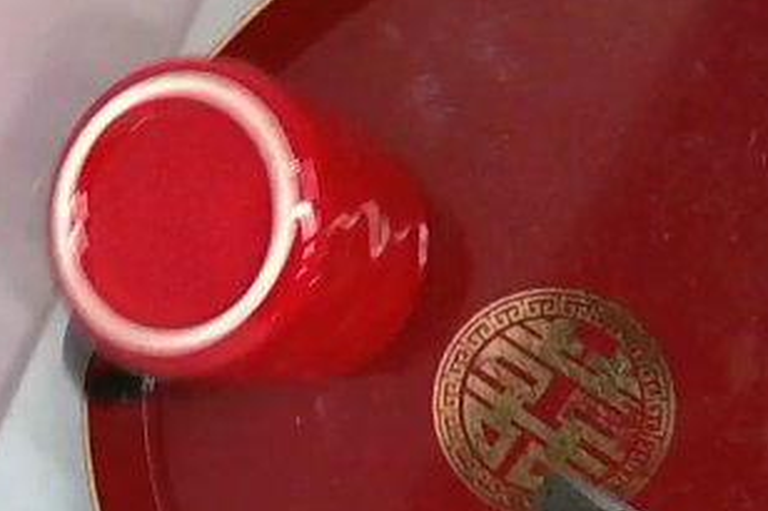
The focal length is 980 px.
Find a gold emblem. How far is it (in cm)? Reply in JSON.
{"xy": [552, 377], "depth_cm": 29.3}
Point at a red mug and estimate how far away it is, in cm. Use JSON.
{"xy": [235, 238], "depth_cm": 24.0}
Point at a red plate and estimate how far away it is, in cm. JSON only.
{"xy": [716, 108], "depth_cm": 27.2}
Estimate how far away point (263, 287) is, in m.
0.237
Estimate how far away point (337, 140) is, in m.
0.254
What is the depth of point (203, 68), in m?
0.244
